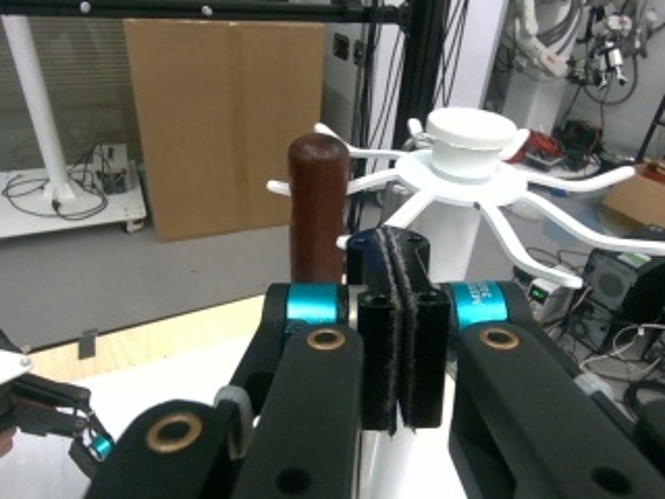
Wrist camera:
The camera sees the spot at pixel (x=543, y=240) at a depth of seven feet.
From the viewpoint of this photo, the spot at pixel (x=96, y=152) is seven feet away.
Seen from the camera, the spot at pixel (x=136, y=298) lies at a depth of five feet.
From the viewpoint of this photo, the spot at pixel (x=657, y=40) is nine feet away.
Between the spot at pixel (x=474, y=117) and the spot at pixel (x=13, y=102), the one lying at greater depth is the spot at pixel (x=13, y=102).
